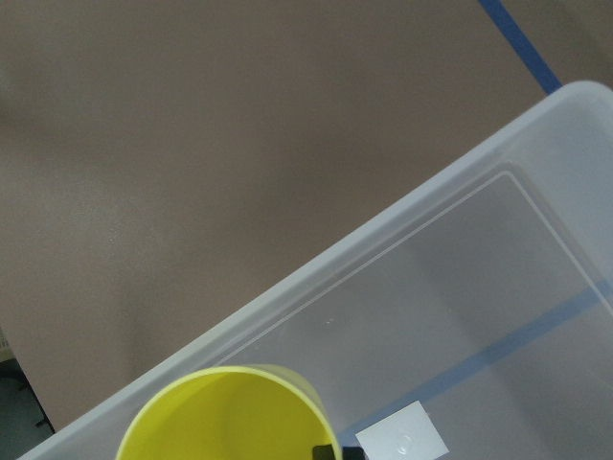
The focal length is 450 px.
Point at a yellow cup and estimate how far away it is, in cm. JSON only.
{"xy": [226, 412], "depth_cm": 23.1}
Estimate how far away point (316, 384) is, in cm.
28.0
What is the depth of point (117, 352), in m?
0.305
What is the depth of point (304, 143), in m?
0.287
